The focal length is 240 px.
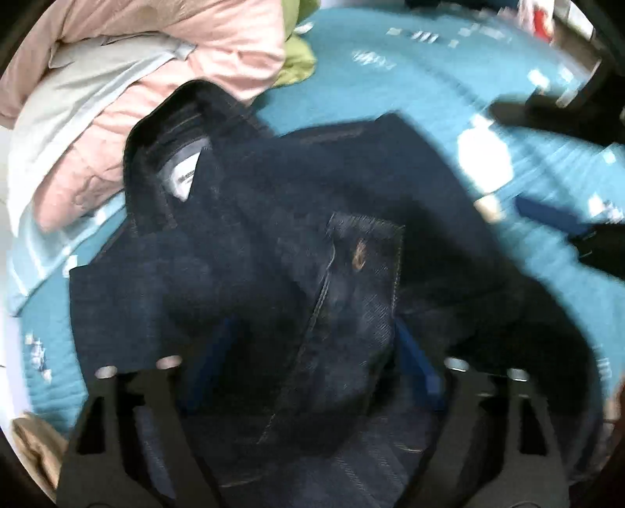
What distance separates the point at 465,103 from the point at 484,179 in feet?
0.465

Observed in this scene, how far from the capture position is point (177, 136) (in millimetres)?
195

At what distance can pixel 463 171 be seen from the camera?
7.35 inches

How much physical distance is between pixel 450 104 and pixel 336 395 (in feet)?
1.098

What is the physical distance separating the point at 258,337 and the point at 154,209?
151 millimetres

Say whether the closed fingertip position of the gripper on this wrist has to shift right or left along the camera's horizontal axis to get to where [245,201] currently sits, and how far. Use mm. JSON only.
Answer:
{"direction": "left", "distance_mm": 48}

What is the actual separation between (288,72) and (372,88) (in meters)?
0.123

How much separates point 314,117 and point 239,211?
0.153 metres

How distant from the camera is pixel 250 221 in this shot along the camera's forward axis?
161 millimetres

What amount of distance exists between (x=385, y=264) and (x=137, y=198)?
8.90 inches

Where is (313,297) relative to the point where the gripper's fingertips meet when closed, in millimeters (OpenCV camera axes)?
(0, -8, 8)

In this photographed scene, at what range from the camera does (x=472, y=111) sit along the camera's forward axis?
0.719ft

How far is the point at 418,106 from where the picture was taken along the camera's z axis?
229mm

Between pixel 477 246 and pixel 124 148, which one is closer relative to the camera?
pixel 477 246

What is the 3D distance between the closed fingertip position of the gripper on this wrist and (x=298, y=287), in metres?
0.019

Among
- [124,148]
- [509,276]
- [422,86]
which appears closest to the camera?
[509,276]

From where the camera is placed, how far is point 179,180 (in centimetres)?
19.3

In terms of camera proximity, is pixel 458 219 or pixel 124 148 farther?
pixel 124 148

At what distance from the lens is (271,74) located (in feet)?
0.677

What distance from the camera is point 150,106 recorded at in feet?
0.577

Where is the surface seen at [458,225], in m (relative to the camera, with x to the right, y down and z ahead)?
(0.100, -0.018, 0.142)

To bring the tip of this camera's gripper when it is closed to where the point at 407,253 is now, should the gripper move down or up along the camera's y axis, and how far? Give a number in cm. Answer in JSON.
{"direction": "up", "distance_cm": 3.4}

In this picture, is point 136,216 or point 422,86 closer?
point 136,216

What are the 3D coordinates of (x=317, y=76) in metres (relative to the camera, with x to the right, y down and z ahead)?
(0.007, -0.255, 0.280)

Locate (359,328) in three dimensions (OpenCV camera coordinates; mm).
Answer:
(27, 43, 128)

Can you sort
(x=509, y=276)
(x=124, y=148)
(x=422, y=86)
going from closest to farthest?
1. (x=509, y=276)
2. (x=124, y=148)
3. (x=422, y=86)

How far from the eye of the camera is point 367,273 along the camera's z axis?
0.447 ft
